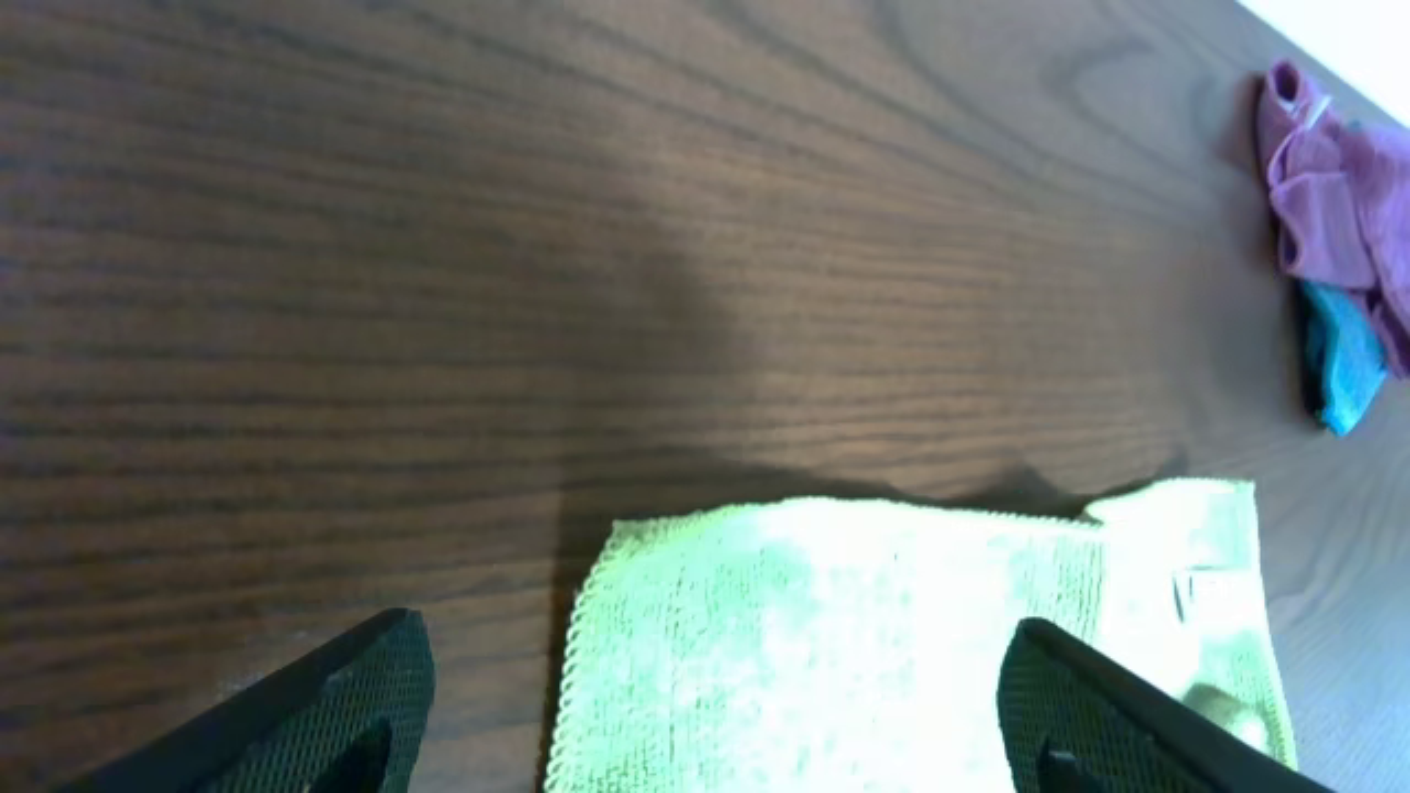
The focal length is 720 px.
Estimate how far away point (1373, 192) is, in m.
0.42
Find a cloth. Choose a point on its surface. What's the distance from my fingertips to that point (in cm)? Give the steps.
Where the fingertips would meet: at (703, 650), depth ≈ 9.5 cm
Cloth: at (1345, 344), depth ≈ 39.7 cm
Forward = object depth - fingertip depth = 39.7 - 9.5 = 30.2 cm
Right of the fingertips ≈ 35.6 cm
Down from the fingertips ≈ -6.3 cm
Distance = sqrt(forward^2 + right^2 + down^2) = sqrt(30.2^2 + 35.6^2 + (-6.3)^2) = 47.1 cm
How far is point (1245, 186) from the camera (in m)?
0.39
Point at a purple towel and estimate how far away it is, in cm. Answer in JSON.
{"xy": [1333, 164], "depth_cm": 42.1}
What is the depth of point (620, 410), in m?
0.15
